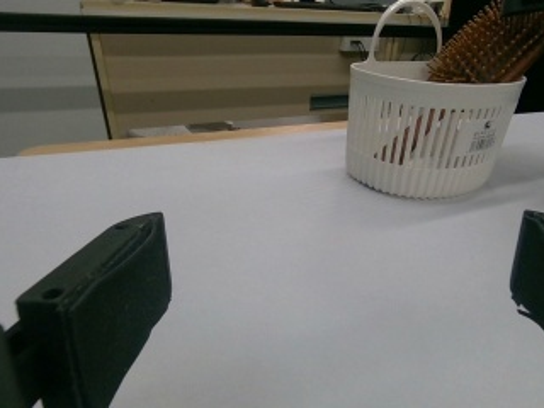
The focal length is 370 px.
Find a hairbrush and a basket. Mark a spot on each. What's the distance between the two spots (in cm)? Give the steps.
Hairbrush: at (498, 45), depth ≈ 33.8 cm
Basket: at (425, 126), depth ≈ 29.0 cm
Offset across the image ≈ 12.1 cm
Depth offset = 33.8 - 29.0 = 4.8 cm
Distance = √(offset across the image² + depth offset²) = √(12.1² + 4.8²) = 13.0 cm
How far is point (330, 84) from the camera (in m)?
1.609
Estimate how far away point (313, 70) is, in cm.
154.6
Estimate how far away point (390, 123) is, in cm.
30.2
